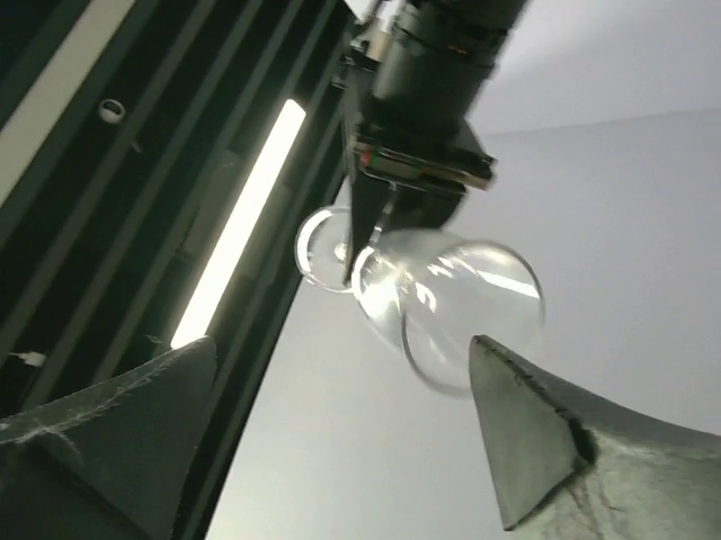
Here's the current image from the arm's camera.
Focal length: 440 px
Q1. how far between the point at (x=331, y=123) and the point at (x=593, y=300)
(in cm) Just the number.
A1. 195.4

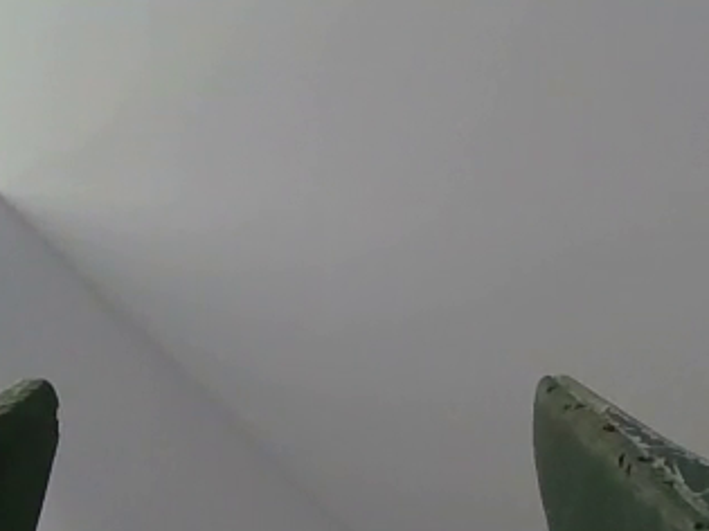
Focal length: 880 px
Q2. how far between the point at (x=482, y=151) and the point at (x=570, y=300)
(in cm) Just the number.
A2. 12.3

